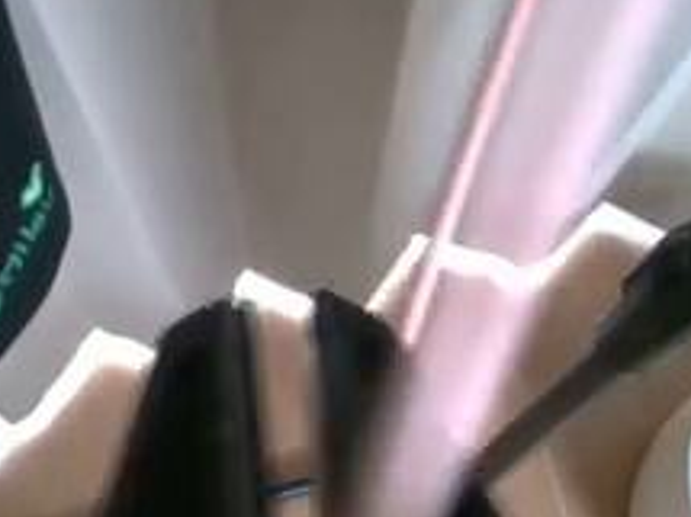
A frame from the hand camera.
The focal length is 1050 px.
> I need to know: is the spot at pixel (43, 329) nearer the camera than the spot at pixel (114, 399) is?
Yes.
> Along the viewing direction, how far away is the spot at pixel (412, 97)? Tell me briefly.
About 778 millimetres from the camera.
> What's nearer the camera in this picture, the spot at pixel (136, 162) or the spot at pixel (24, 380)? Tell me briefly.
Should be the spot at pixel (136, 162).
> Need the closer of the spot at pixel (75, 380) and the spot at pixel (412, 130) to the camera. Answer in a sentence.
The nearer one is the spot at pixel (412, 130).
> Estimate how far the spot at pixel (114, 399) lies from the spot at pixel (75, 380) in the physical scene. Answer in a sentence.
They're about 49 millimetres apart.
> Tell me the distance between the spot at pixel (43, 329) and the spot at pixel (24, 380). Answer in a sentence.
The distance is about 87 millimetres.
